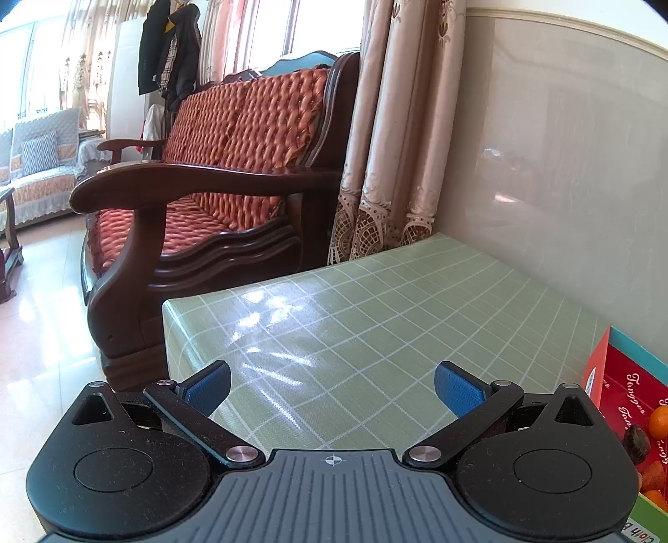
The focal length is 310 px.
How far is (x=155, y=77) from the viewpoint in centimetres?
138.4

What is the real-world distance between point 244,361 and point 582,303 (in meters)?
0.567

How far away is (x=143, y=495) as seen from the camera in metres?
0.041

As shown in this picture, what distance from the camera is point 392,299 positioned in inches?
13.49

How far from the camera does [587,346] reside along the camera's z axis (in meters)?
0.311

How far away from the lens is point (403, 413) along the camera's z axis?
20.7 centimetres

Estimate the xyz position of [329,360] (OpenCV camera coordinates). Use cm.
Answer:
(-0.4, 5.7, 24.5)

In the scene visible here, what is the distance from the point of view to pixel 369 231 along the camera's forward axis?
60.4cm

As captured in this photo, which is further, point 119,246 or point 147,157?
point 147,157

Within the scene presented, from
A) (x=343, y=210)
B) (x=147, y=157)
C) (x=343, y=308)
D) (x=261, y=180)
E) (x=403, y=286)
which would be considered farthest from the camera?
(x=147, y=157)

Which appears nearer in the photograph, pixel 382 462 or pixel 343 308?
pixel 382 462

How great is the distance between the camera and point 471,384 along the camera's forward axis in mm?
103

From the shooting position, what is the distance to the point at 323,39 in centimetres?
89.9

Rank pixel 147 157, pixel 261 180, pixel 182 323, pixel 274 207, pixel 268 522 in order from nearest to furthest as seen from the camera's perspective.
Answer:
1. pixel 268 522
2. pixel 182 323
3. pixel 261 180
4. pixel 274 207
5. pixel 147 157

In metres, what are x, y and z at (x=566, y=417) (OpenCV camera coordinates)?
(0.075, 0.042, 0.074)

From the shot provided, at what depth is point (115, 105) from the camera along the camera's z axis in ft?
5.864

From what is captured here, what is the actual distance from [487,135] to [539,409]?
1.971 ft

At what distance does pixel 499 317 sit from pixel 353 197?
37.4 centimetres

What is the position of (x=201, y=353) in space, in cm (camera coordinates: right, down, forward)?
(-10.4, 5.1, 22.8)

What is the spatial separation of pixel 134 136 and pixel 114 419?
276.9 centimetres

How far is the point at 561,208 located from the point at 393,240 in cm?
34.9

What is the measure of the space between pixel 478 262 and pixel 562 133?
0.300 metres

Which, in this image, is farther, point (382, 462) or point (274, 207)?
point (274, 207)
